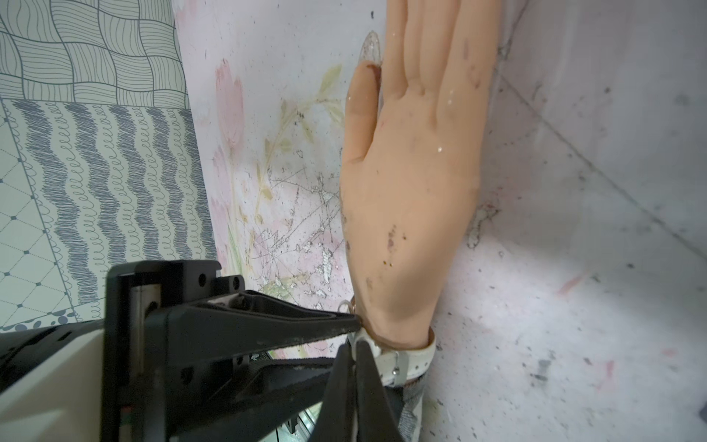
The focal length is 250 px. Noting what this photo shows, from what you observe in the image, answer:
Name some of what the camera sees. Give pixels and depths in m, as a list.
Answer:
- watch [409,358]: 0.120 m

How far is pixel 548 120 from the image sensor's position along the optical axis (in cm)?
9.3

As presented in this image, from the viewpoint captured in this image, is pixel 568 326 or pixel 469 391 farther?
pixel 469 391

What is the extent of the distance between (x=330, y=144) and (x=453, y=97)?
0.124m

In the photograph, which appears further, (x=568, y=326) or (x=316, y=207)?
(x=316, y=207)

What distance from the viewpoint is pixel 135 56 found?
0.480 m

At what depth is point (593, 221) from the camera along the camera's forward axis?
3.51 inches

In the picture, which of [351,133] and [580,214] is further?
[351,133]

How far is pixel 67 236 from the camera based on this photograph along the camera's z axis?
0.463 metres

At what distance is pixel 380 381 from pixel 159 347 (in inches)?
3.37

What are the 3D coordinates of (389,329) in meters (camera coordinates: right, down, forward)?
(0.019, 0.050, 0.117)

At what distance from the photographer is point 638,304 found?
0.085 m

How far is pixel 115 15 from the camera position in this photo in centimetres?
45.3

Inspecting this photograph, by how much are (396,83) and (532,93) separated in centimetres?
5.3

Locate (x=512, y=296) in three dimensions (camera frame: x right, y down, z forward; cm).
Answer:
(7.5, 3.4, 11.4)

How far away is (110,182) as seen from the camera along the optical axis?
489mm

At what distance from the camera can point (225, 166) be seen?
41.7cm

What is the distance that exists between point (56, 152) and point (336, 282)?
1.869ft
